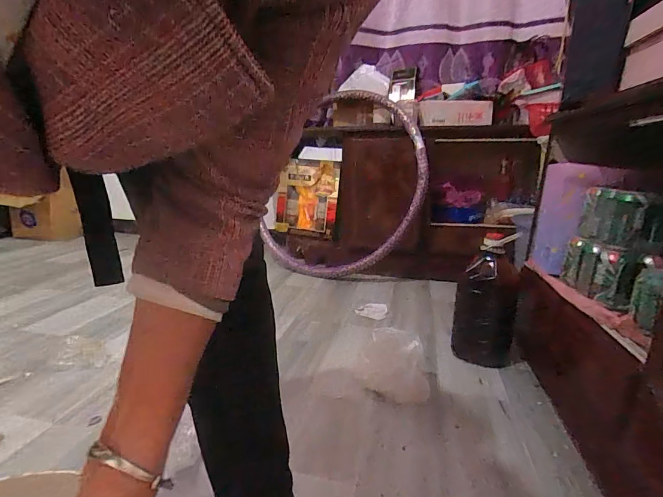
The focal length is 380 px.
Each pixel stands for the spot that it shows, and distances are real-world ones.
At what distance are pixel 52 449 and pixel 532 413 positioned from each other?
980 millimetres

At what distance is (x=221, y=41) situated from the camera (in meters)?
0.17

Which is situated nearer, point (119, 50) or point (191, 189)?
point (119, 50)

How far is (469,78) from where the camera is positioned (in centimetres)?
185.4

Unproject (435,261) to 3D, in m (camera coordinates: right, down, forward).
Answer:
(0.462, 0.057, 1.697)

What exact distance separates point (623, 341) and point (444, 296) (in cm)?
90.4

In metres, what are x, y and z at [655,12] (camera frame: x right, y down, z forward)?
(0.577, -0.419, 0.682)

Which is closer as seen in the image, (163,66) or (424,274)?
(163,66)

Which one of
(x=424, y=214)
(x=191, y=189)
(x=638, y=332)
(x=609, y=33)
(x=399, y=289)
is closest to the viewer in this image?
(x=191, y=189)

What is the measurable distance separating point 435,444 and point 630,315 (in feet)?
1.37

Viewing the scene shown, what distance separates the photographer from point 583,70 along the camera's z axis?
2.802 feet

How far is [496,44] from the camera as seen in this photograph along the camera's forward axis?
183.1 cm

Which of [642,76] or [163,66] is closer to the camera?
[163,66]

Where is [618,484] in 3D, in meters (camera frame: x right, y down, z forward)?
(0.456, 0.374, 0.608)

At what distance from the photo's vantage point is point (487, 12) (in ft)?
5.64

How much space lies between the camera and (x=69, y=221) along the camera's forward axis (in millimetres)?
2191

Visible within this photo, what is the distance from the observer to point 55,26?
154 millimetres

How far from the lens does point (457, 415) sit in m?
0.84

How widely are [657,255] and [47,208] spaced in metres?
2.64

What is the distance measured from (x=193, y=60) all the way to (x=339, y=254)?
1.73 metres

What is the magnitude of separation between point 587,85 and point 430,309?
861 mm

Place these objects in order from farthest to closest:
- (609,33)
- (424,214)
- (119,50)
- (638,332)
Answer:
(424,214)
(609,33)
(638,332)
(119,50)

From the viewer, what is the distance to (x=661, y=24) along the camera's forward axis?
0.67 meters
